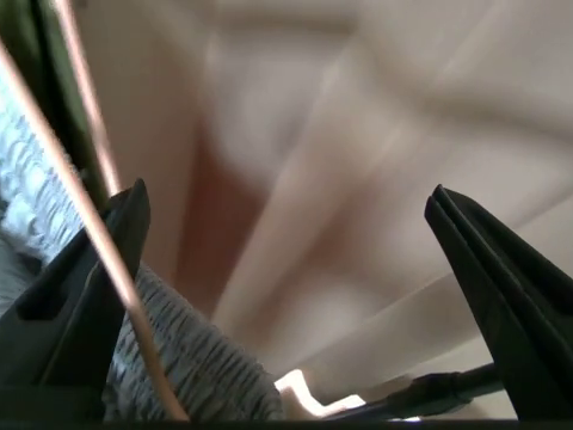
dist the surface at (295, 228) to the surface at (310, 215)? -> 3.7 cm
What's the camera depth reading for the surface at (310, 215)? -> 49.2 cm
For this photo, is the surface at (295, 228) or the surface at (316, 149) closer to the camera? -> The surface at (316, 149)
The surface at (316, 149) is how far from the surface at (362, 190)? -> 7.7 cm
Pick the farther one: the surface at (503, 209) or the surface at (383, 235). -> The surface at (383, 235)
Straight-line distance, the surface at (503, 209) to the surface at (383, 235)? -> 13.6 cm
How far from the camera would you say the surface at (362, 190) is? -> 44.6 cm
